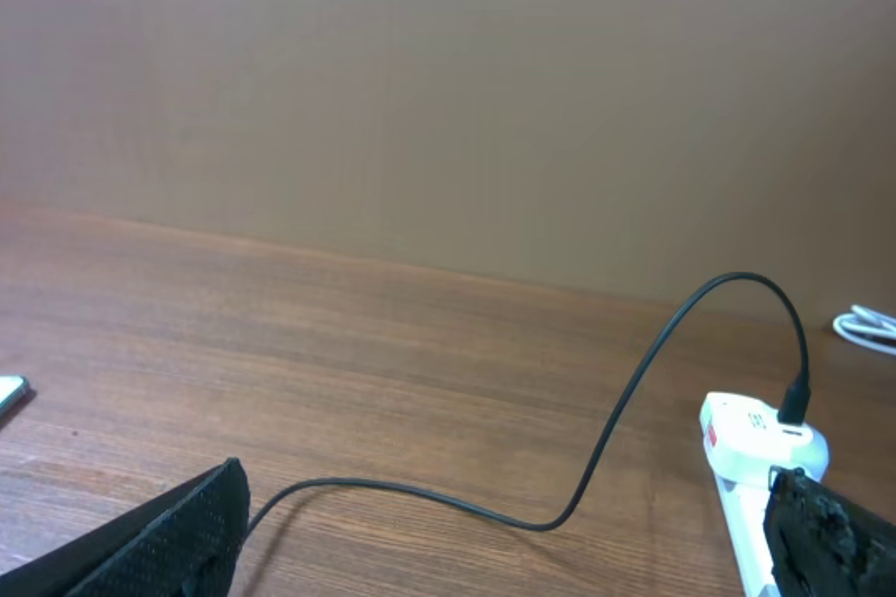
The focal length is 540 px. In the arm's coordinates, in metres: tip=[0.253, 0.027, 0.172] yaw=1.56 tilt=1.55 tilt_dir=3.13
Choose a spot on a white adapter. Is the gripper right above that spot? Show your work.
White adapter: pixel (752, 445)
Spot straight below the gripper: below the picture
Gap right in the picture ≈ 0.161 m
Gap up in the picture ≈ 0.183 m
Picture right, in the arm's axes = (cos(yaw), sin(yaw)) = (cos(1.56), sin(1.56)) = (0.011, 1.000)
Picture up, in the arm's axes = (-sin(yaw), cos(yaw)) = (-1.000, 0.011)
Move = gap right * picture right + gap up * picture up = 0.161 * (0.011, 1.000) + 0.183 * (-1.000, 0.011) = (-0.181, 0.163) m
New position = tip + move = (0.253, 0.027) + (-0.181, 0.163) = (0.072, 0.190) m
Length of the move = sqrt((-0.181)^2 + 0.163^2) = 0.244 m
Lined up (within 0.02 m)? 0.244 >= 0.02, so no
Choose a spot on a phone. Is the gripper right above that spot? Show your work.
Phone: pixel (10, 387)
Spot straight below the gripper: below the picture
Gap right in the picture ≈ -0.315 m
Gap up in the picture ≈ 0.222 m
Picture right, in the arm's axes = (cos(yaw), sin(yaw)) = (cos(1.56), sin(1.56)) = (0.011, 1.000)
Picture up, in the arm's axes = (-sin(yaw), cos(yaw)) = (-1.000, 0.011)
Move = gap right * picture right + gap up * picture up = -0.315 * (0.011, 1.000) + 0.222 * (-1.000, 0.011) = (-0.225, -0.313) m
New position = tip + move = (0.253, 0.027) + (-0.225, -0.313) = (0.028, -0.286) m
Length of the move = sqrt((-0.225)^2 + (-0.313)^2) = 0.385 m
Lined up (within 0.02 m)? 0.385 >= 0.02, so no
